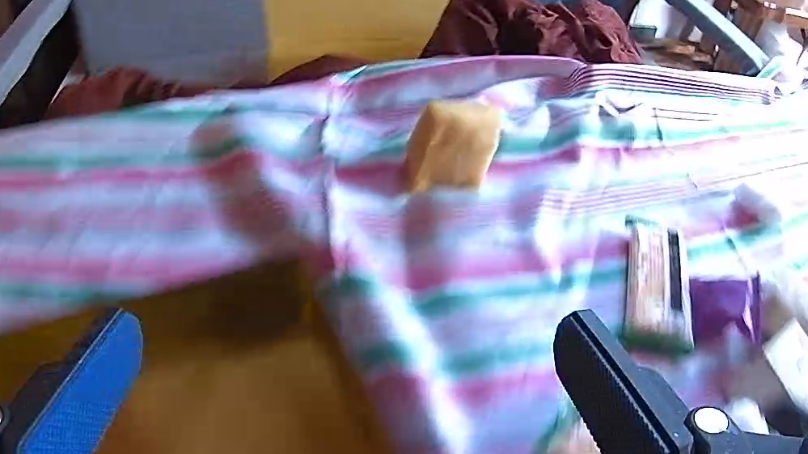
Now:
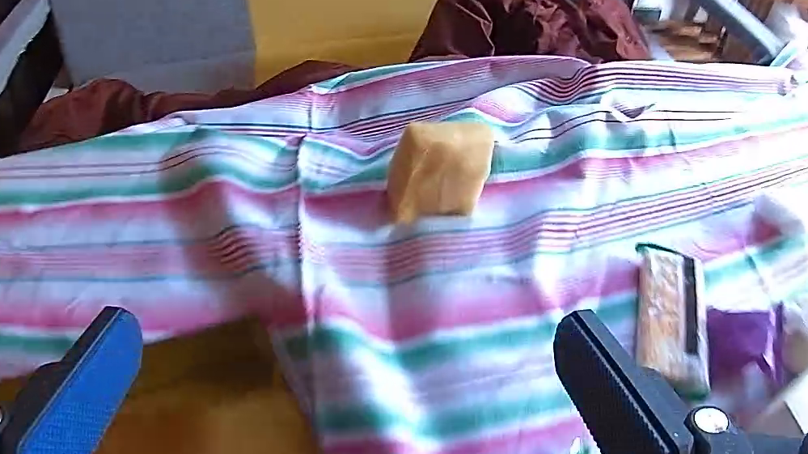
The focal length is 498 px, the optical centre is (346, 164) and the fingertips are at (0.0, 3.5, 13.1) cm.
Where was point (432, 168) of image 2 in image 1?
[448, 141]
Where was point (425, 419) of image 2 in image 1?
[441, 359]
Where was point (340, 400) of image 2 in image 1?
[365, 338]
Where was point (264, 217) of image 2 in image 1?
[294, 183]
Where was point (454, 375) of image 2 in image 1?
[466, 322]
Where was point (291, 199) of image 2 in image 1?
[318, 169]
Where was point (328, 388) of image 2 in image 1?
[354, 328]
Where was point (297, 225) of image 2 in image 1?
[324, 191]
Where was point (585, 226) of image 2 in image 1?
[579, 203]
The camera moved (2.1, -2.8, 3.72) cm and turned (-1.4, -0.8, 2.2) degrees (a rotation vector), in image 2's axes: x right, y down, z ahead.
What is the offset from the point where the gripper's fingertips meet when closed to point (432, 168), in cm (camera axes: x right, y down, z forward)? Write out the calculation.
Same point in image 1: (448, 141)
Lens distortion: small
With the camera's turn undone = (448, 141) rotated by (1.4, 0.8, -2.2) degrees = (454, 125)
Shift in y = 125 - 168 = -43 px
Pixels from centre = 125 - 164 = -39 px
Depth = (focal length * move down - pixels from centre * move ahead) / shift = (498 * (-2.8) - (-39) * 3.72) / (-43) = (-1394.4 - (-145.08)) / (-43) = -1249.32 / (-43) = 29.1 cm
Right of the camera = (x - centre x) * depth / focal length = (432 - 346) * 29.1 / 498 = 5.0 cm
Down from the camera = (y - centre y) * depth / focal length = (168 - 164) * 29.1 / 498 = 0.2 cm
From the fingertips = (right, down, depth) - fingertips = (5.0, 0.2, 29.1) - (0.0, 3.5, 13.1) = (5.0, -3.3, 16.0) cm
Would closing now pinch that exact spot? no
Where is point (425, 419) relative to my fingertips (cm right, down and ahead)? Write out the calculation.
Same point in image 1: (441, 359)
Lens distortion: too large to triangulate
Depth by eye ≈ 23.2 cm
Right of the camera ≈ 4.1 cm
Down from the camera ≈ 13.2 cm
From the fingertips = (right, down, depth) - fingertips = (4.1, 13.2, 23.2) - (0.0, 3.5, 13.1) = (4.1, 9.7, 10.1) cm
Would closing now pinch that exact spot? no
